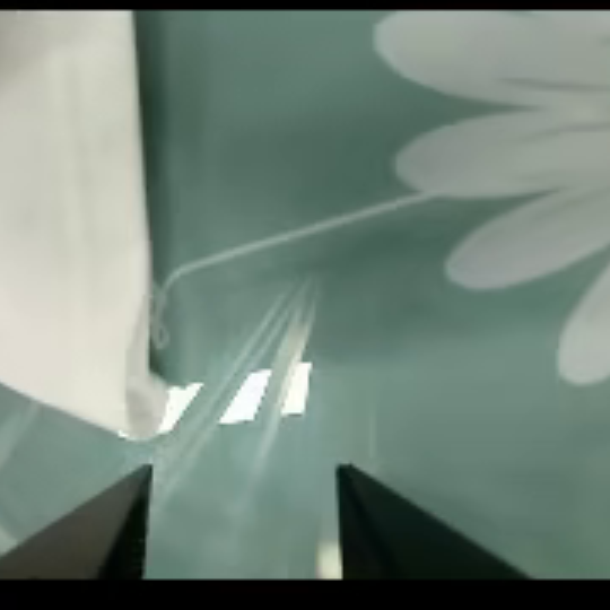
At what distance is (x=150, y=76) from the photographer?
0.532 ft

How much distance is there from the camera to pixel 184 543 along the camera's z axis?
26.2 centimetres

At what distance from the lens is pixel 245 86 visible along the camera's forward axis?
0.514ft

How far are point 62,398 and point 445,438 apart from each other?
0.120m

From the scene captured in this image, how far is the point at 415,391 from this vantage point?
0.187 m

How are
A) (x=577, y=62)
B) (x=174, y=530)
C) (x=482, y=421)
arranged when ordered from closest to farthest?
(x=577, y=62), (x=482, y=421), (x=174, y=530)

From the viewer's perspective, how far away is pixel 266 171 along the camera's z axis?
166 mm

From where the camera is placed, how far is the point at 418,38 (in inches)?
5.52

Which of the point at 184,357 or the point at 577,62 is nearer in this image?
the point at 577,62

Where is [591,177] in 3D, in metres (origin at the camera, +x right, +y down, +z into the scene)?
(0.051, -0.022, 0.144)

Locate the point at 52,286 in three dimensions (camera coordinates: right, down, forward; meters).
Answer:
(-0.070, -0.005, 0.210)

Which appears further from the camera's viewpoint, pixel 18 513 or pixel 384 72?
pixel 18 513

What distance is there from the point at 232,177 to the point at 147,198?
2.4cm

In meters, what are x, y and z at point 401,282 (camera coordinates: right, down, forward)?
(0.021, -0.005, 0.171)

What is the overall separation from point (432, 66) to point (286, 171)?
0.122 feet

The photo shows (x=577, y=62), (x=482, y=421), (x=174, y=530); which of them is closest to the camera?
(x=577, y=62)

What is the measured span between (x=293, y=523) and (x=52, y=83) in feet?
0.465

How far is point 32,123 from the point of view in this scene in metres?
0.179

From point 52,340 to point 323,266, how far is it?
9.4 cm

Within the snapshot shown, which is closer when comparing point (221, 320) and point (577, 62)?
point (577, 62)

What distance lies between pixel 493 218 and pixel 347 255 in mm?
32

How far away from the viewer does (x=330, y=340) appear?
0.187m

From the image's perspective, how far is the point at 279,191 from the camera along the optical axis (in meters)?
0.168
